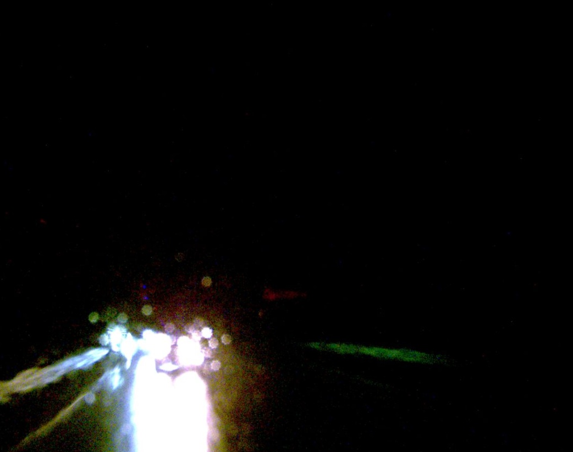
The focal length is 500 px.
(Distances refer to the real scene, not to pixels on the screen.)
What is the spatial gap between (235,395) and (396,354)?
5.80 meters

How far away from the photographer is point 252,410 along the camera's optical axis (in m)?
9.59

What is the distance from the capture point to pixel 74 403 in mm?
10063

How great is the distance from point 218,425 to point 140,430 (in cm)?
136

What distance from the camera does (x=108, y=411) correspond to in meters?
9.25

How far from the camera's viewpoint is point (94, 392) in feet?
40.3

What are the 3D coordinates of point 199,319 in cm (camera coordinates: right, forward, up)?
(-335, 1980, -366)

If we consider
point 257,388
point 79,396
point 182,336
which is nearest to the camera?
point 79,396

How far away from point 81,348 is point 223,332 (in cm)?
3559

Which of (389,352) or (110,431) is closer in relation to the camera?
(110,431)

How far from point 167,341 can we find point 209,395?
7.20 m

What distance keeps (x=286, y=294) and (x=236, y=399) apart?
210 ft

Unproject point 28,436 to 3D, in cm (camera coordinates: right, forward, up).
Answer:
(-389, 669, -316)

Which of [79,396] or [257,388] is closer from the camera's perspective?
[79,396]

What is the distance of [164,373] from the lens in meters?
18.1

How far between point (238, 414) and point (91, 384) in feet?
22.4

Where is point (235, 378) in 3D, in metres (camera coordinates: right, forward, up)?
(-1.50, 15.58, -4.79)

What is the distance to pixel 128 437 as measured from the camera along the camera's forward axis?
699 cm

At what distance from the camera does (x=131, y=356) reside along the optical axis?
92.5 ft

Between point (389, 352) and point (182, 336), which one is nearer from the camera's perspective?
point (389, 352)

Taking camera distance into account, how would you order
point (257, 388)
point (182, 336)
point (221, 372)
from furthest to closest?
point (182, 336) → point (221, 372) → point (257, 388)

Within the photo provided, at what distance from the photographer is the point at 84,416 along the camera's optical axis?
878 centimetres

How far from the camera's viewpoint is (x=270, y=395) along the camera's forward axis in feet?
38.1
